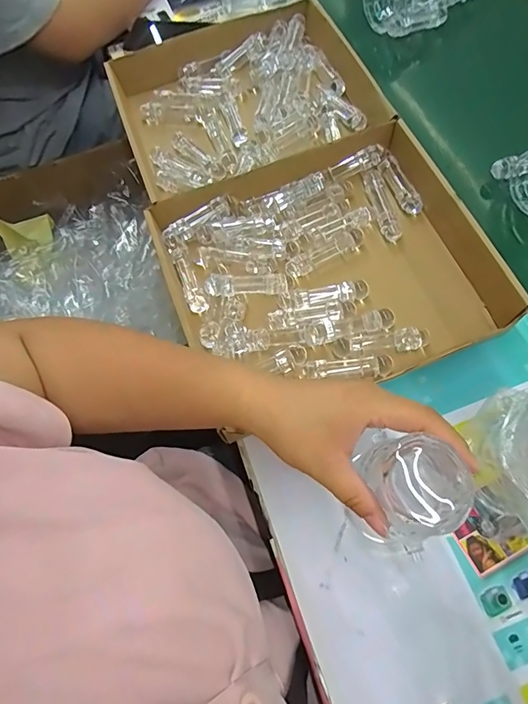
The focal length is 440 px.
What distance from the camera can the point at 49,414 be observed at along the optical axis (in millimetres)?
271

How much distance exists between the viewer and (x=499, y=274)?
445mm

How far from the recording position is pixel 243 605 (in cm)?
25.2

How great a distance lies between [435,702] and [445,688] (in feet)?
0.043

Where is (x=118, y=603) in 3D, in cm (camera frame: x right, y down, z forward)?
(-6.5, 11.1, 20.1)

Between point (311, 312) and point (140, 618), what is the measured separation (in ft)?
1.069

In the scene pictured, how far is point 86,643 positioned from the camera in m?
0.186

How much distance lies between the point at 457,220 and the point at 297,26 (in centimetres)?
37.1

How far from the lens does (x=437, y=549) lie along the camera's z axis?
383mm

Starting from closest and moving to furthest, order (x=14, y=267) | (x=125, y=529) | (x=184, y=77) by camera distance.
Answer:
(x=125, y=529) → (x=184, y=77) → (x=14, y=267)

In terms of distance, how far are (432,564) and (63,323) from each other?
0.368m

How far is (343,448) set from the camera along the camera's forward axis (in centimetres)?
27.7

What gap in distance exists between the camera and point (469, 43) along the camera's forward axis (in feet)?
2.306

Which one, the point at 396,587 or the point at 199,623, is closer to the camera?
the point at 199,623

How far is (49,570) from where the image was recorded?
0.193 m

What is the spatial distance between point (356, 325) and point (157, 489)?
26.7 cm

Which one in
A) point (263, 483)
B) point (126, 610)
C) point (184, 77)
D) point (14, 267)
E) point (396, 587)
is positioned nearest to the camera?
point (126, 610)

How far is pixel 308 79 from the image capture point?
0.590 meters

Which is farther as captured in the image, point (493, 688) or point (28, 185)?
point (28, 185)

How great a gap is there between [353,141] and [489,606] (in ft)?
1.596

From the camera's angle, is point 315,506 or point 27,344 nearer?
point 27,344

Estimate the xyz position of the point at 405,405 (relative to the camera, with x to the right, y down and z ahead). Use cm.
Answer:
(8.6, 3.2, 26.3)

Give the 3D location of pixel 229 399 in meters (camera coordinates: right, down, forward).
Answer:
(-0.023, 0.032, 0.296)
